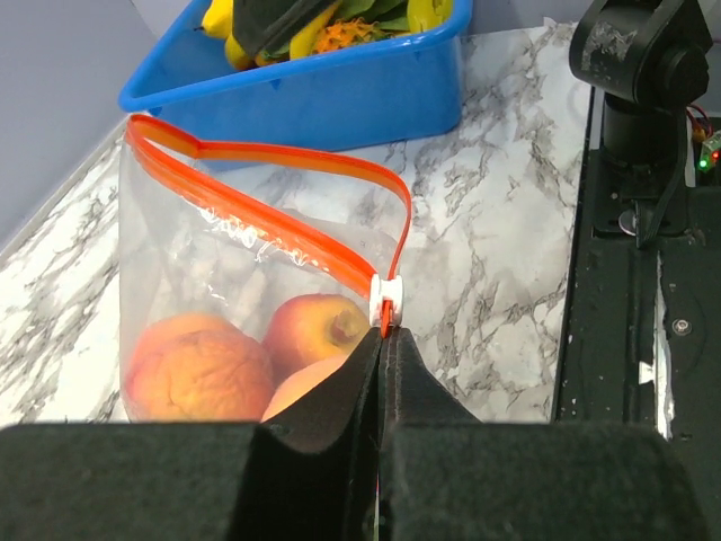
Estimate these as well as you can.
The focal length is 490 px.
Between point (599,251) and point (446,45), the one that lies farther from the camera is point (446,45).
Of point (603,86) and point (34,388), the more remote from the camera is point (34,388).
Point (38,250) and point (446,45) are 58 cm apart.
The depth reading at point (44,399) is 49 cm.
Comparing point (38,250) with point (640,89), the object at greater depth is point (38,250).
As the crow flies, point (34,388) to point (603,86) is 58 cm.
